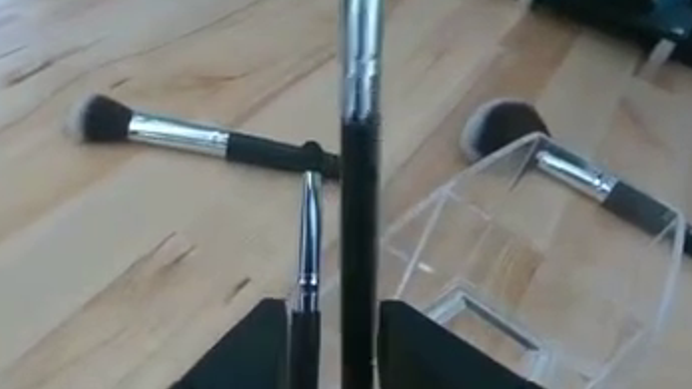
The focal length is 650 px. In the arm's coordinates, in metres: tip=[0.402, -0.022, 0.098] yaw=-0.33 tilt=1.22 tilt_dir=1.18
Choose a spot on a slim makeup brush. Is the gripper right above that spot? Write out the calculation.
Slim makeup brush: pixel (102, 122)
Spot straight below the gripper: (337, 332)
Offset right in the image ≈ -0.078 m
Offset up in the image ≈ 0.186 m
Image right, in the arm's axes = (cos(yaw), sin(yaw)) = (cos(-0.33), sin(-0.33)) = (0.946, -0.324)
Image up, in the arm's axes = (-sin(yaw), cos(yaw)) = (0.324, 0.946)
Move = offset right * image right + offset up * image up = -0.078 * (0.946, -0.324) + 0.186 * (0.324, 0.946) = (-0.014, 0.201) m
Goal = tip + move = (0.402, -0.022) + (-0.014, 0.201) = (0.388, 0.179) m
Distance to move = sqrt((-0.014)^2 + 0.201^2) = 0.201 m
Lined up (within 0.02 m)? 0.201 >= 0.02, so no
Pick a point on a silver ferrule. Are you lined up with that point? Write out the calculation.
Silver ferrule: pixel (168, 132)
Spot straight below the gripper: (337, 332)
Offset right in the image ≈ -0.049 m
Offset up in the image ≈ 0.189 m
Image right, in the arm's axes = (cos(yaw), sin(yaw)) = (cos(-0.33), sin(-0.33)) = (0.946, -0.324)
Image up, in the arm's axes = (-sin(yaw), cos(yaw)) = (0.324, 0.946)
Move = offset right * image right + offset up * image up = -0.049 * (0.946, -0.324) + 0.189 * (0.324, 0.946) = (0.015, 0.195) m
Goal = tip + move = (0.402, -0.022) + (0.015, 0.195) = (0.417, 0.173) m
Distance to move = sqrt(0.015^2 + 0.195^2) = 0.196 m
Lined up (within 0.02 m)? 0.196 >= 0.02, so no
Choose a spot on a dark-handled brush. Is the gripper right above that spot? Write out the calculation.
Dark-handled brush: pixel (505, 120)
Spot straight below the gripper: (337, 332)
Offset right in the image ≈ 0.131 m
Offset up in the image ≈ 0.238 m
Image right, in the arm's axes = (cos(yaw), sin(yaw)) = (cos(-0.33), sin(-0.33)) = (0.946, -0.324)
Image up, in the arm's axes = (-sin(yaw), cos(yaw)) = (0.324, 0.946)
Move = offset right * image right + offset up * image up = 0.131 * (0.946, -0.324) + 0.238 * (0.324, 0.946) = (0.201, 0.183) m
Goal = tip + move = (0.402, -0.022) + (0.201, 0.183) = (0.603, 0.161) m
Distance to move = sqrt(0.201^2 + 0.183^2) = 0.272 m
Lined up (within 0.02 m)? 0.272 >= 0.02, so no
